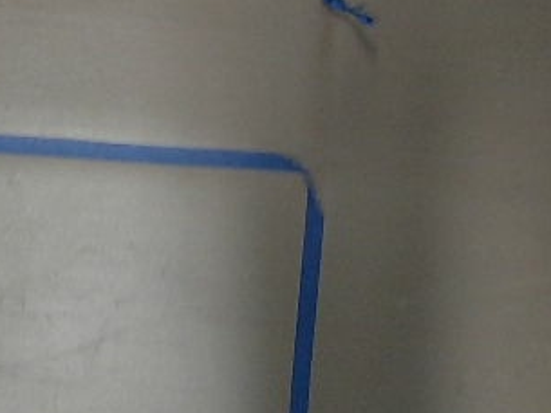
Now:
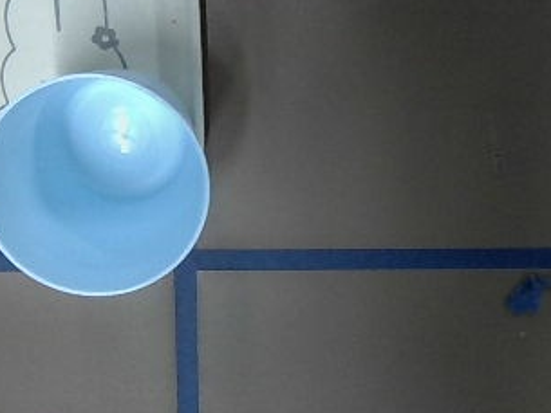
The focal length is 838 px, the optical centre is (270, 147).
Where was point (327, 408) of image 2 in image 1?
out of view
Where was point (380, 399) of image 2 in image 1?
out of view
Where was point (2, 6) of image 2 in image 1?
out of view
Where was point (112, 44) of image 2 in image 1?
out of view
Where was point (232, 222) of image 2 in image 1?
out of view
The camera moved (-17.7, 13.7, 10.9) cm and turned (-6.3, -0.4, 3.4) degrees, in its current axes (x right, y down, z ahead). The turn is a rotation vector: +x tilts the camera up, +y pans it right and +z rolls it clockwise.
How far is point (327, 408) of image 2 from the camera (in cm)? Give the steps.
In image 1: out of view, so can't triangulate
Depth by eye ~ 39.4 cm
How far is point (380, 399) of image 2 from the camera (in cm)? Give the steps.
In image 1: out of view, so can't triangulate
Depth by eye ~ 39.3 cm
